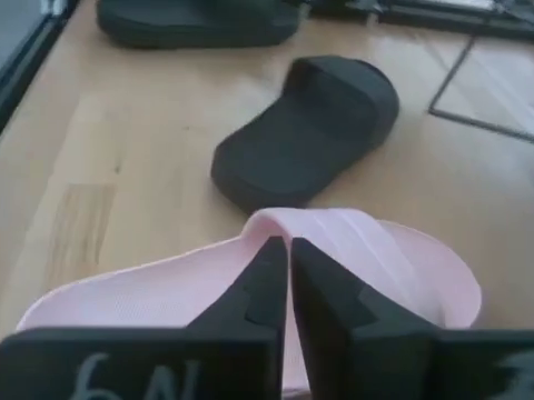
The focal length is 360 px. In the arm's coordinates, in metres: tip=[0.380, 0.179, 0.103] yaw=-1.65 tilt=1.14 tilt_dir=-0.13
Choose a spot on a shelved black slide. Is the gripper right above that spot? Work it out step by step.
Shelved black slide: pixel (327, 122)
Spot straight below the gripper: (251, 383)
Offset right in the picture ≈ 0.056 m
Offset up in the picture ≈ 0.188 m
Picture right, in the arm's axes = (cos(yaw), sin(yaw)) = (cos(-1.65), sin(-1.65)) = (-0.079, -0.997)
Picture up, in the arm's axes = (-sin(yaw), cos(yaw)) = (0.997, -0.079)
Move = offset right × picture right + offset up × picture up = 0.056 × (-0.079, -0.997) + 0.188 × (0.997, -0.079) = (0.183, -0.071) m
New position = tip + move = (0.380, 0.179) + (0.183, -0.071) = (0.563, 0.108) m
Length of the move = √(0.183² + (-0.071)²) = 0.196 m
Lined up (within 0.02 m)? 0.196 ≥ 0.02, so no
